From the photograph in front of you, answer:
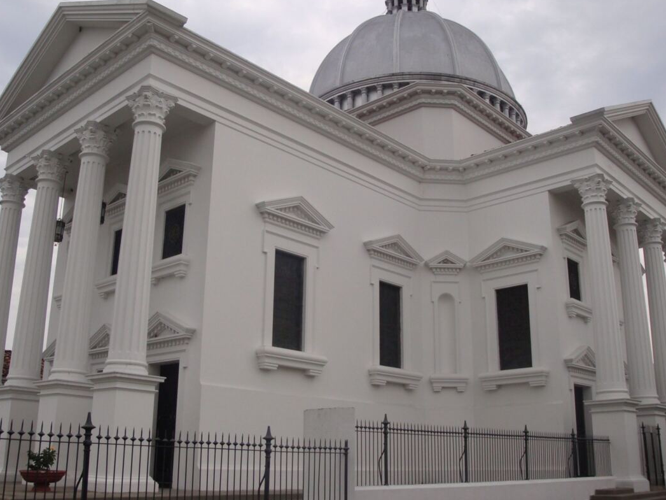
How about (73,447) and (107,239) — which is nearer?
(73,447)

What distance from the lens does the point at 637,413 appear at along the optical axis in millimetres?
18423

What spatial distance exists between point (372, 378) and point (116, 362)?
6996mm

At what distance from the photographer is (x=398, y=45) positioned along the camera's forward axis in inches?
1131

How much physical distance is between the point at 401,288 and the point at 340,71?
40.8ft

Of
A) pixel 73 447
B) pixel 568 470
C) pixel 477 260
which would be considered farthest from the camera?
pixel 477 260

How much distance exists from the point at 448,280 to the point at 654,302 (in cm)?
687

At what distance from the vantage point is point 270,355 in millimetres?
15388

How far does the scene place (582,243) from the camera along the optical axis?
67.3ft

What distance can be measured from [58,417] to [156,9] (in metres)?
8.05

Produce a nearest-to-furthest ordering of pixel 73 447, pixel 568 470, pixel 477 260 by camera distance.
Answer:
pixel 73 447, pixel 568 470, pixel 477 260

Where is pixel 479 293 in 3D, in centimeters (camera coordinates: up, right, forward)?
(-121, 404, 2046)

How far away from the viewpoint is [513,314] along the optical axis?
64.6 ft

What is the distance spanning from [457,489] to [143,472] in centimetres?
536

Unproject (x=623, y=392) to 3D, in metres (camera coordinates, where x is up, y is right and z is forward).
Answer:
(-3.29, 6.71, 17.15)

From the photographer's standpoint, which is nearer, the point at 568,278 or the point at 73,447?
the point at 73,447

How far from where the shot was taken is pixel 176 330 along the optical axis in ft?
48.7

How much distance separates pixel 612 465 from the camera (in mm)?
16734

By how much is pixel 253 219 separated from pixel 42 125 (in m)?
6.14

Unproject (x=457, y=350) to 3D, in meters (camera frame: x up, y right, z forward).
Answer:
(-2.69, 3.37, 20.06)

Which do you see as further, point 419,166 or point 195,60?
point 419,166

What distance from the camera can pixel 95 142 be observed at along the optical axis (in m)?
15.9

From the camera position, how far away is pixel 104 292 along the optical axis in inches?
683
